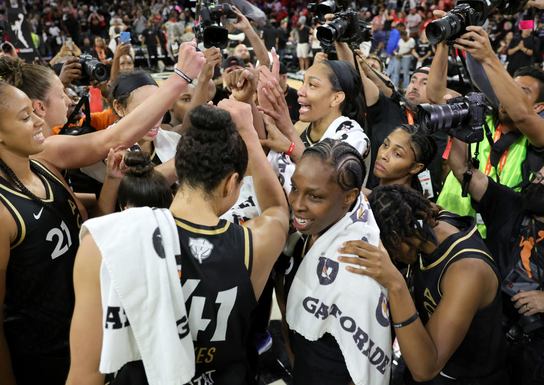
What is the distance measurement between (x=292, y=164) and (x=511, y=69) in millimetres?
6174

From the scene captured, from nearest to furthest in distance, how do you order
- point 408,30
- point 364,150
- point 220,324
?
point 220,324 → point 364,150 → point 408,30

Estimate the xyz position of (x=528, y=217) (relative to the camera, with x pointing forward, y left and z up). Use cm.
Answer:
(229, -130, -13)

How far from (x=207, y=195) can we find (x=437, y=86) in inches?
87.7

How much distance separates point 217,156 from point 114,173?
0.95 m

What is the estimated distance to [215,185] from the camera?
1.38 metres

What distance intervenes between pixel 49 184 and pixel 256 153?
92 cm

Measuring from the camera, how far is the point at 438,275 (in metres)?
1.76

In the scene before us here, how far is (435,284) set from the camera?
5.85 ft

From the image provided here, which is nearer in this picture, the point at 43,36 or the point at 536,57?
the point at 536,57

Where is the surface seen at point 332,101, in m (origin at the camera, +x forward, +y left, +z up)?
(2.61, -0.35, 0.53)

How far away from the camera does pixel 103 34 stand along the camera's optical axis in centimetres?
1698

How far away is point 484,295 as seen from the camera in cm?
172

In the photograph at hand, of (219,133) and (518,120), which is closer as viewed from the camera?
(219,133)

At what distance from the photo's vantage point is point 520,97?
244 centimetres

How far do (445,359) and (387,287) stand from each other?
0.38m

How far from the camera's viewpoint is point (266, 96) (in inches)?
88.6

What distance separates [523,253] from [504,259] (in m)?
0.15

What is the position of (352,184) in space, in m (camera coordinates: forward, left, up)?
(1.68, -0.30, 0.03)

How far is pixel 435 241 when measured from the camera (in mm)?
1791

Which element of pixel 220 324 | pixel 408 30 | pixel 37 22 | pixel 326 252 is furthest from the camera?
pixel 37 22

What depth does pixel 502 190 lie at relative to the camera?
2392mm

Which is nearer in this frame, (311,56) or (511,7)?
(511,7)
